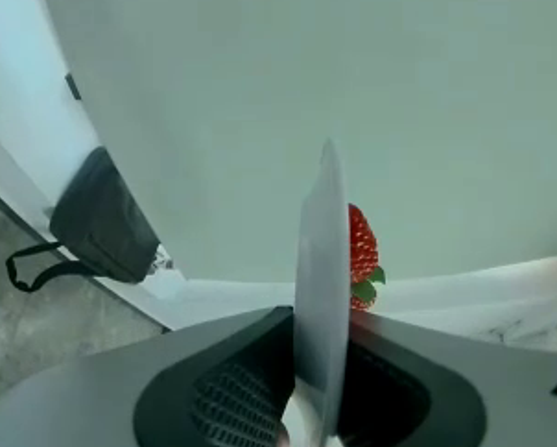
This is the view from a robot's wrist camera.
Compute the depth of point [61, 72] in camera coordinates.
56.2 cm
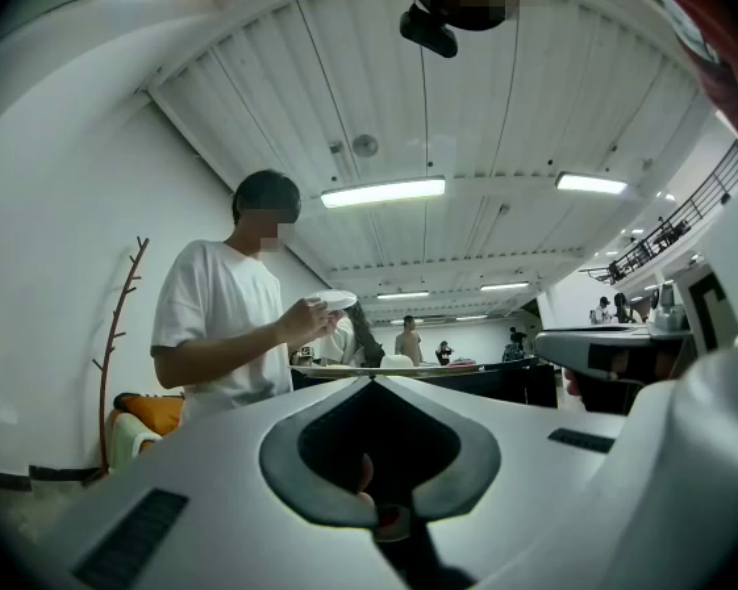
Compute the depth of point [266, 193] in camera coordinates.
47.7 cm
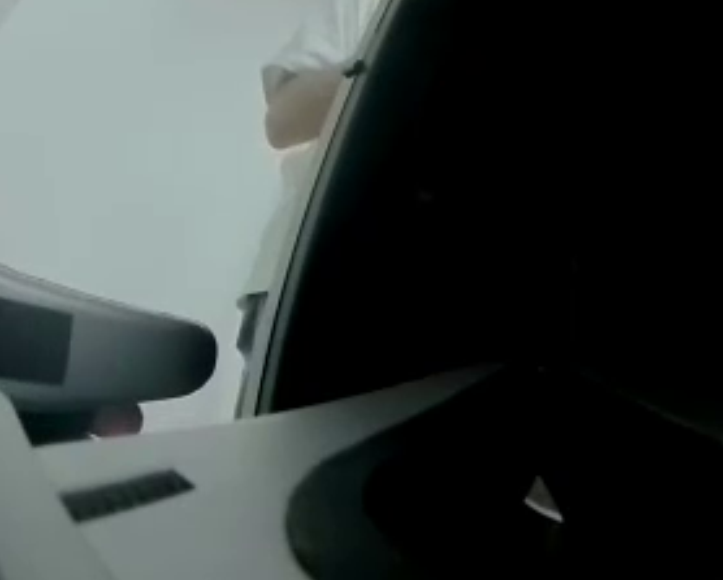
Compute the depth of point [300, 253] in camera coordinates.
22.9 cm
